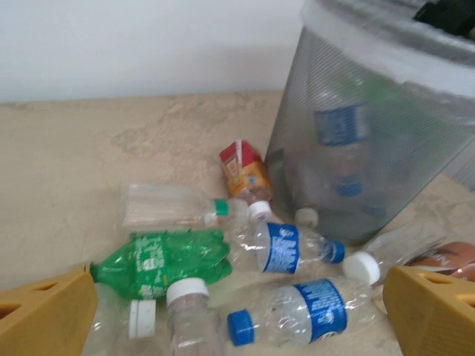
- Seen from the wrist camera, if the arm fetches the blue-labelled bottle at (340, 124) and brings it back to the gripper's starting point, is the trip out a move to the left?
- No
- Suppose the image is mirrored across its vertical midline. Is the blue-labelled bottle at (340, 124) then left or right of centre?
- Left
